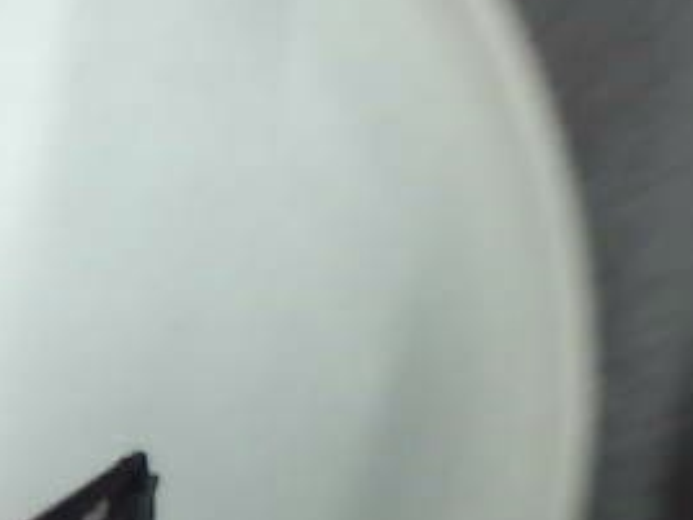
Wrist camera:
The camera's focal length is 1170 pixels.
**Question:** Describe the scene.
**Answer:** A large, pale white object with a curved rim, probably a plate or shallow dish, fills most of the blurry view. A dark grey surface shows on the right, and the dark tip of what is likely the gripper pokes in at the bottom left.

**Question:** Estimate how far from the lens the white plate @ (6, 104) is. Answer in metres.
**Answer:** 0.206 metres

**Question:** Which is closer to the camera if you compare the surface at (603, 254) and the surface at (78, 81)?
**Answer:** the surface at (603, 254)

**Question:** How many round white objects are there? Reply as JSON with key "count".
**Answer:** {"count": 1}

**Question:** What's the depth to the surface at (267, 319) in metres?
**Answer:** 0.189 metres

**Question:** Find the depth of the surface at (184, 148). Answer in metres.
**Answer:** 0.194 metres

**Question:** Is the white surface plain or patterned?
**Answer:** Plain, with soft shading

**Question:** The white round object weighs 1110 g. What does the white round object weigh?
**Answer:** The white round object weighs 1110 g.

